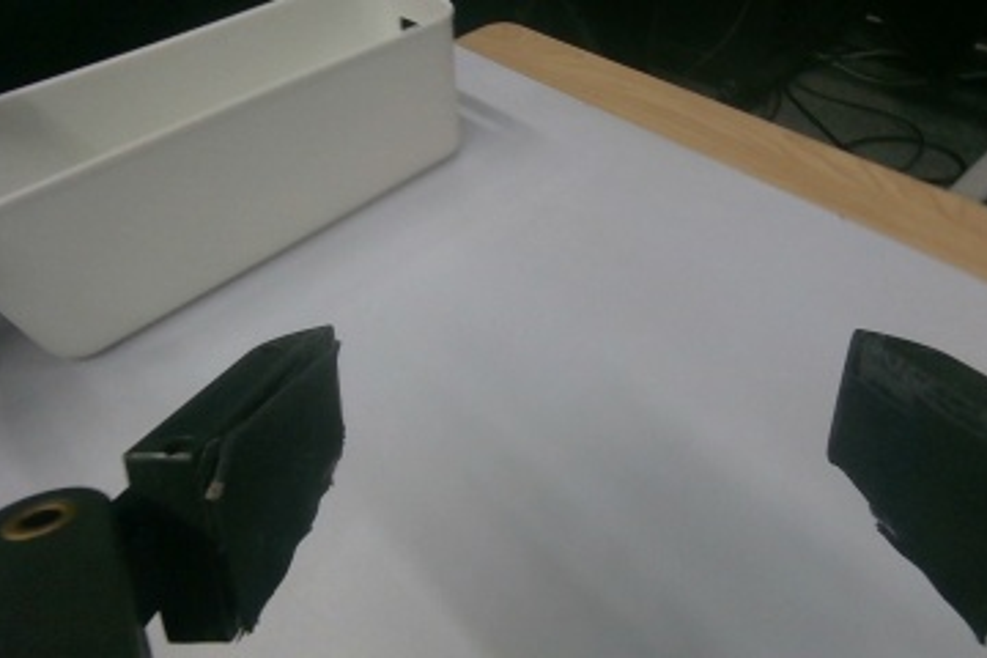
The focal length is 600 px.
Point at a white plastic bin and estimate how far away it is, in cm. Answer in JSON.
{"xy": [157, 165], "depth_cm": 26.8}
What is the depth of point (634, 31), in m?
1.49
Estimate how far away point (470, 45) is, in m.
0.57
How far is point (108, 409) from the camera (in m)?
0.28
